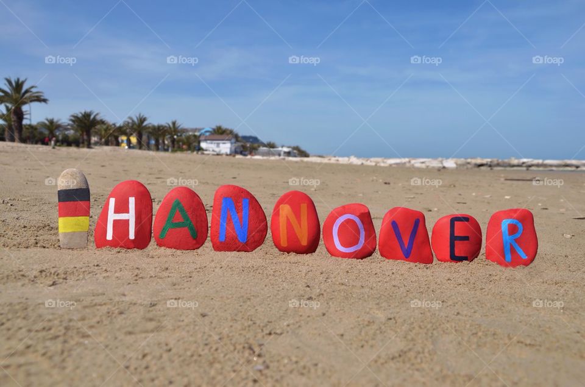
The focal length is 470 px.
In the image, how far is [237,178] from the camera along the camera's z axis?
40.4 feet

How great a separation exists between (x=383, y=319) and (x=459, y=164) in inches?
1233

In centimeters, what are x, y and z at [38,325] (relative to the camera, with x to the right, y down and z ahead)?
(-158, 82, 291)

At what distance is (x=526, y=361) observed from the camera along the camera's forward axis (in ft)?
9.41

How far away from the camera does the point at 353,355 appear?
285 cm

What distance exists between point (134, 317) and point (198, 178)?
28.9 ft

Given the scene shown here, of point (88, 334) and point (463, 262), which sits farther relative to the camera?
point (463, 262)

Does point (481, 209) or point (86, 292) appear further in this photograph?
point (481, 209)

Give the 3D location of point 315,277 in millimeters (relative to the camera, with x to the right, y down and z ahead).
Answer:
(219, 784, 4387)

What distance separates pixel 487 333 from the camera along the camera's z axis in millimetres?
3252

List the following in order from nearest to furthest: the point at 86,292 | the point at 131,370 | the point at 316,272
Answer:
the point at 131,370
the point at 86,292
the point at 316,272

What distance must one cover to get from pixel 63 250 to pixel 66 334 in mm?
2291

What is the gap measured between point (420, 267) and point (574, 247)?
8.86 ft

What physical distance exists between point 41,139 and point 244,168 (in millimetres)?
25844

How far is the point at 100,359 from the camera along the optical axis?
260 cm

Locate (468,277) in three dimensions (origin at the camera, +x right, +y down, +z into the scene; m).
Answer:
(1.74, 0.83, 4.67)

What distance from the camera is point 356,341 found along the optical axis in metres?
3.02

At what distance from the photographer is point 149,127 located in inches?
1570

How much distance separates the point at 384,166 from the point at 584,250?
18.2 metres

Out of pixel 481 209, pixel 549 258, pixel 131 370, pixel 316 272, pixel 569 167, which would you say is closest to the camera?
pixel 131 370

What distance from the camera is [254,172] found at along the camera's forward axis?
1427 centimetres

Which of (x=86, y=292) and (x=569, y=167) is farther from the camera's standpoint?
(x=569, y=167)

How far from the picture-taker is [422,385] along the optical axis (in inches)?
100
